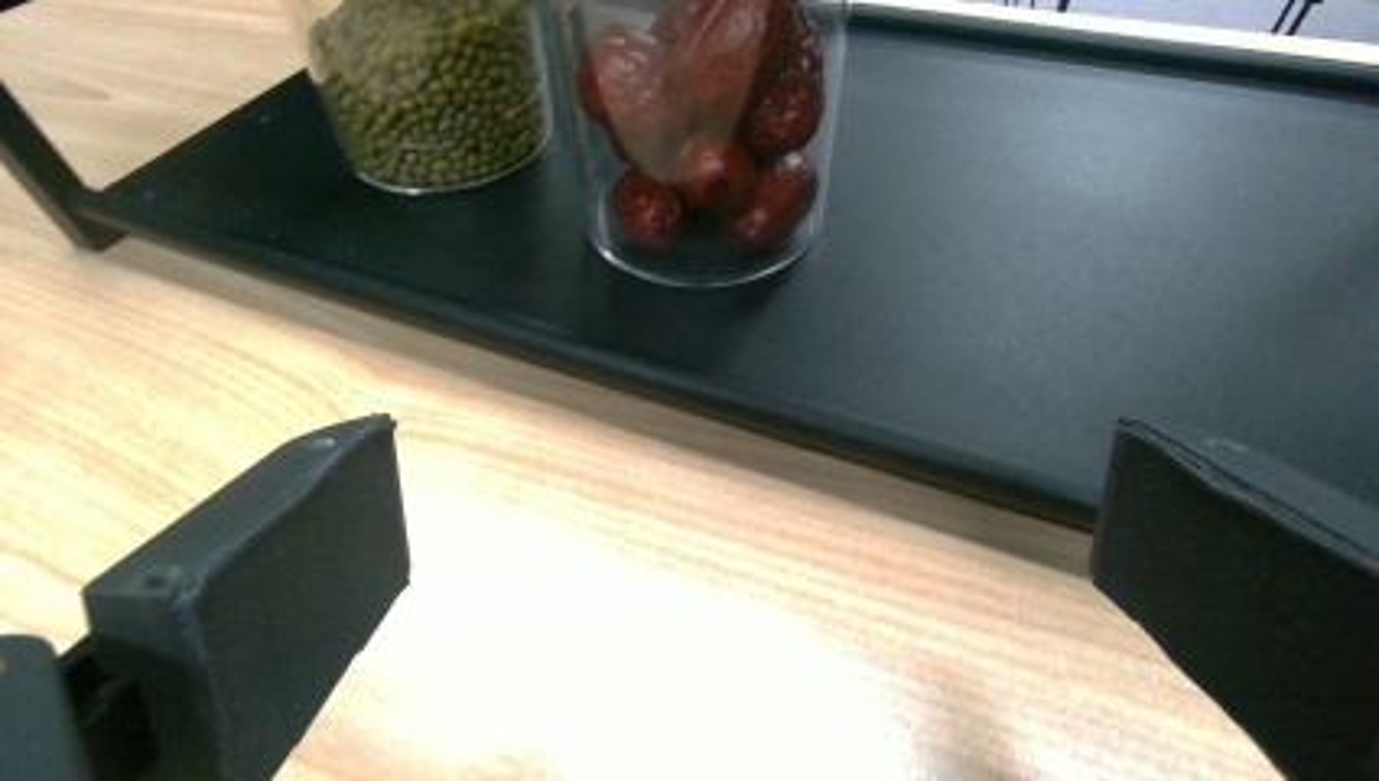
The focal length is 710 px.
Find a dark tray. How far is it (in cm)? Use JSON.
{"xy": [1087, 261], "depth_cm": 17.5}
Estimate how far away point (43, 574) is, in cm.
13.6
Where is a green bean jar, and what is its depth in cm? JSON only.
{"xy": [424, 66], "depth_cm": 17.7}
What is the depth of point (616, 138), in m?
0.154
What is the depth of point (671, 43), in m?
0.136
